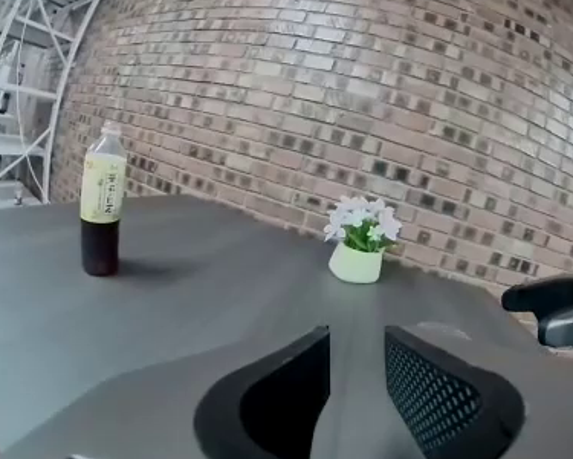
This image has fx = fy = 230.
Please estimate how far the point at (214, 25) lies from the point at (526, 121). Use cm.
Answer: 131.8
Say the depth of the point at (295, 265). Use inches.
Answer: 22.0
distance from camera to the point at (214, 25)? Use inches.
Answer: 32.2
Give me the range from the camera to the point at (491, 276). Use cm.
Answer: 60.1
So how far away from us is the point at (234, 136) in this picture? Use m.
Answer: 0.854
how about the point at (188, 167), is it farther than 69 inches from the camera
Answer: no
